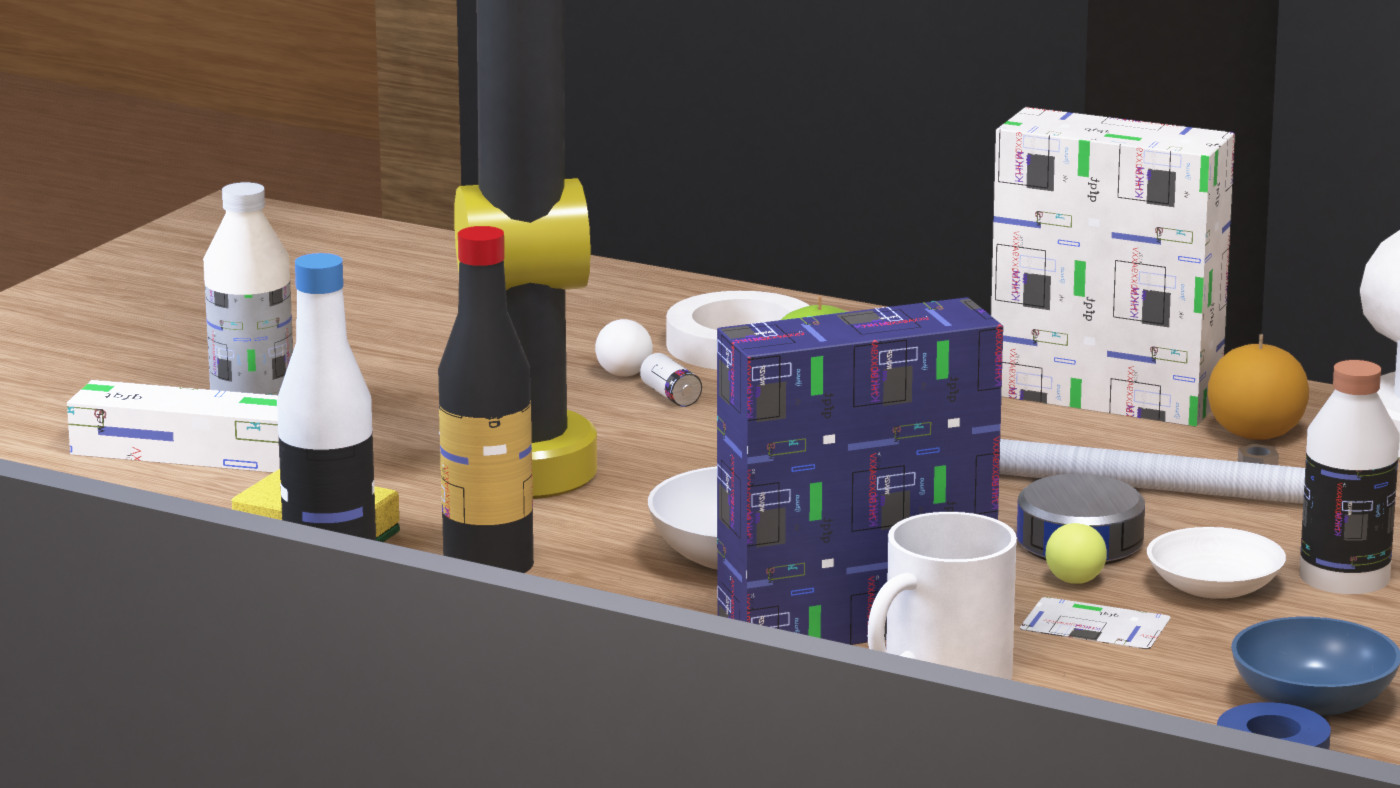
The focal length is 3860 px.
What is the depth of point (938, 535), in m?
2.406
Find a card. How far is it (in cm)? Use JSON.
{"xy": [1095, 623], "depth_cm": 246.7}
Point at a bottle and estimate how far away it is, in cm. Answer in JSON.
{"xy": [1350, 486], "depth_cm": 248.5}
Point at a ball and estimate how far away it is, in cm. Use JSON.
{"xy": [623, 347], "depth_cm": 286.6}
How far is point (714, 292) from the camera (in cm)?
299.7
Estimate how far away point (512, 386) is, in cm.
249.4
